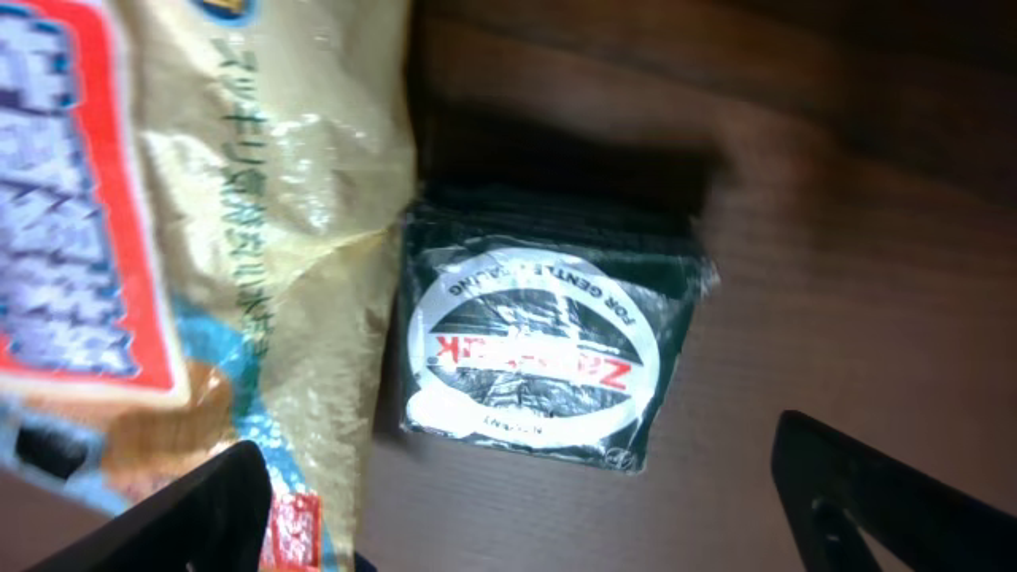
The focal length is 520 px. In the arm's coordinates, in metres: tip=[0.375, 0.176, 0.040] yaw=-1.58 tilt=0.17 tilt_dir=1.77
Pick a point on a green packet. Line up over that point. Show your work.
Green packet: pixel (556, 283)
Where the gripper would land: (523, 384)
Error right in the image ≈ 0.007 m
Error up in the image ≈ 0.026 m
Image right, in the arm's axes = (cos(yaw), sin(yaw)) = (cos(-1.58), sin(-1.58)) = (-0.009, -1.000)
Image up, in the arm's axes = (-sin(yaw), cos(yaw)) = (1.000, -0.009)
Move = error right × image right + error up × image up = 0.007 × (-0.009, -1.000) + 0.026 × (1.000, -0.009) = (0.026, -0.007) m
Goal = tip + move = (0.375, 0.176) + (0.026, -0.007) = (0.401, 0.169) m
Distance to move = √(0.026² + (-0.007)²) = 0.027 m
Lined up to begin with (within 0.02 m)? 0.027 ≥ 0.02, so no
